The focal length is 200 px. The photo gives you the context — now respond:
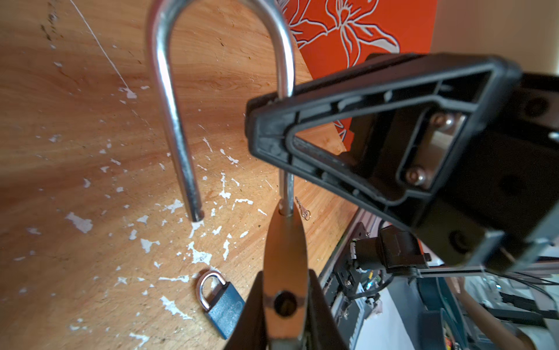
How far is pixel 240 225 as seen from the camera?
0.28 m

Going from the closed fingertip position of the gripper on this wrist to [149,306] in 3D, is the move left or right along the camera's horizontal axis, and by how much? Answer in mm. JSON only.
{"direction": "left", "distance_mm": 123}

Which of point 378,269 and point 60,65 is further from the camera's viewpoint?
point 378,269

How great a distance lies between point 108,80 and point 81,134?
0.07 m

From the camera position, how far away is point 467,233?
0.232 feet

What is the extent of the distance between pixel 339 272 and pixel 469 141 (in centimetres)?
38.1

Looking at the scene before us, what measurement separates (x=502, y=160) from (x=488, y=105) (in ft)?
0.06

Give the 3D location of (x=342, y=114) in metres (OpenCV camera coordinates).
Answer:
(0.020, -0.017, 0.068)

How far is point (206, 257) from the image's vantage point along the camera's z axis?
0.755 feet

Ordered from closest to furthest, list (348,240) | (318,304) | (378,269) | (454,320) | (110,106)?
(318,304) → (110,106) → (378,269) → (348,240) → (454,320)

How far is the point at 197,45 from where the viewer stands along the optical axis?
1.094ft

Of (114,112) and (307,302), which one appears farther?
(114,112)

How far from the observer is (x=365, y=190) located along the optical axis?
0.263 ft

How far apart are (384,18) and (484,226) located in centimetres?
70.0

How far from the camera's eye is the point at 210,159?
0.28 m

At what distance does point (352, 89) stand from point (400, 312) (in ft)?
2.23

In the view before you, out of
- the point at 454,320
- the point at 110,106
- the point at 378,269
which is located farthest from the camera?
the point at 454,320

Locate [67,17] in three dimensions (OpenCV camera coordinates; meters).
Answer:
(-0.234, -0.151, 0.211)

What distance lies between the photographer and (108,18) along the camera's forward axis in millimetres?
242

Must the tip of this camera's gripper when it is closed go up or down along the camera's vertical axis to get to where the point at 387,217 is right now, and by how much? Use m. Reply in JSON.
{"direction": "up", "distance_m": 0.031}

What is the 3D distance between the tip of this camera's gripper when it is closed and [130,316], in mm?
168

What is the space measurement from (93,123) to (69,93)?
0.03 metres

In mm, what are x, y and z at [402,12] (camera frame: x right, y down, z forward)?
(331, -407, 549)

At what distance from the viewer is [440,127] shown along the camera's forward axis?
7.0cm

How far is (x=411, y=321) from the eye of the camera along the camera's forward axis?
56.3 centimetres

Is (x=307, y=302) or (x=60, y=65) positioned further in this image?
(x=60, y=65)

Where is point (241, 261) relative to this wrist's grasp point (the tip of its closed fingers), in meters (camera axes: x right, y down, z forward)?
(-0.056, 0.064, 0.165)
